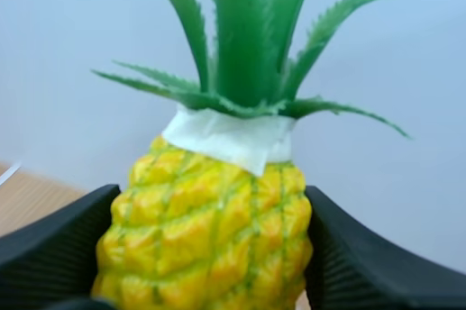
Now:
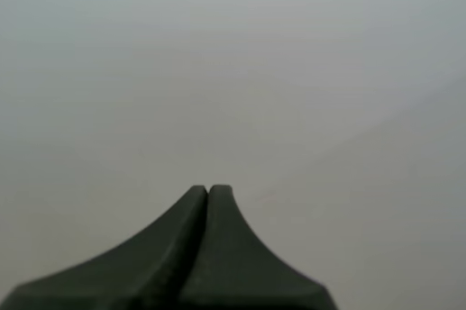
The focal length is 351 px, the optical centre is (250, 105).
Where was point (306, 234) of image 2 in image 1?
[428, 113]
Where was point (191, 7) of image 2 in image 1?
out of view
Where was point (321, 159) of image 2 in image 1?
out of view
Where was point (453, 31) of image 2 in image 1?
out of view
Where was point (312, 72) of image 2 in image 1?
out of view
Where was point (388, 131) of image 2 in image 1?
out of view
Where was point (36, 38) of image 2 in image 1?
out of view
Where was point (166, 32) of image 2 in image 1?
out of view
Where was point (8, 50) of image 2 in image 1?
out of view
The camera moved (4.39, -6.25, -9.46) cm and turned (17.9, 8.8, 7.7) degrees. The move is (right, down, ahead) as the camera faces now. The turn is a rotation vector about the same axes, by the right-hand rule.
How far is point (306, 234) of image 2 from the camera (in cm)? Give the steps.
Same point in image 1: (428, 113)
Lens distortion: small
With the camera's turn undone = (428, 113) rotated by (-17.9, -8.8, -7.7) degrees = (378, 202)
Shift in x = 378 - 306 = 72 px
Pixels from centre = 378 - 250 = 128 px
Depth = (focal length * move right - pixels from centre * move ahead) / shift = (351 * 4.39 - 128 * (-9.46)) / 72 = (1540.89 - (-1210.88)) / 72 = 2751.77 / 72 = 38.2 cm
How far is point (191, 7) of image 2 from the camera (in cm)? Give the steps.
Same point in image 1: out of view, so can't triangulate
Depth: about 31.2 cm
